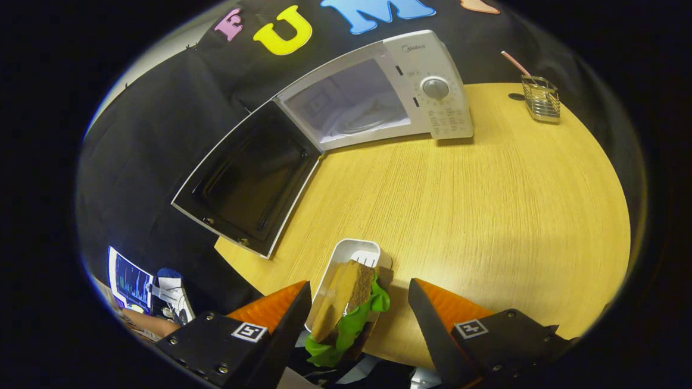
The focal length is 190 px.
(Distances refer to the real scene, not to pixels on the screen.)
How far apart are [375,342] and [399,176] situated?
306mm

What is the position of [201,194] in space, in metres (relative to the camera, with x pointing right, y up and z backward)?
(-0.255, 0.005, -0.275)

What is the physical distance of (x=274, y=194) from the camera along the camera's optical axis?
412 millimetres

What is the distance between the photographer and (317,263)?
12.36 inches

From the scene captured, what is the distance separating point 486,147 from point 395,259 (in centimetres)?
27.5

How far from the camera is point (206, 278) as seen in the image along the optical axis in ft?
2.71

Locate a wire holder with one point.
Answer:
(541,100)

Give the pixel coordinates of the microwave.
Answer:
(390,88)

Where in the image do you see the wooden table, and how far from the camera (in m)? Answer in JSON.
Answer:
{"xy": [480, 212], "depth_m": 0.216}

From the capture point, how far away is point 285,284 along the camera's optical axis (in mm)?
319

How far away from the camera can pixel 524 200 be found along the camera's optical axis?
0.18 m

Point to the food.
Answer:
[349,310]

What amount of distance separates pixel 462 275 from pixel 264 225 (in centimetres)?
37.1

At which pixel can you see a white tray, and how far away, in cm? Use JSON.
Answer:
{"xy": [355, 251], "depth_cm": 27.9}

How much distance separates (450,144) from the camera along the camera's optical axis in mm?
319

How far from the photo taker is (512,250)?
0.16 metres

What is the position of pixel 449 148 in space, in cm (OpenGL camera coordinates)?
(18.8, 10.0, -31.4)

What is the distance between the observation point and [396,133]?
39.7 centimetres

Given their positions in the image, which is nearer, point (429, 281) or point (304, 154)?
point (429, 281)

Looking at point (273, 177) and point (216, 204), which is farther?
point (273, 177)

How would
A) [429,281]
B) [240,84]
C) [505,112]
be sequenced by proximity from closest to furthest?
[429,281]
[505,112]
[240,84]

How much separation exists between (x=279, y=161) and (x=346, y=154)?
170 mm
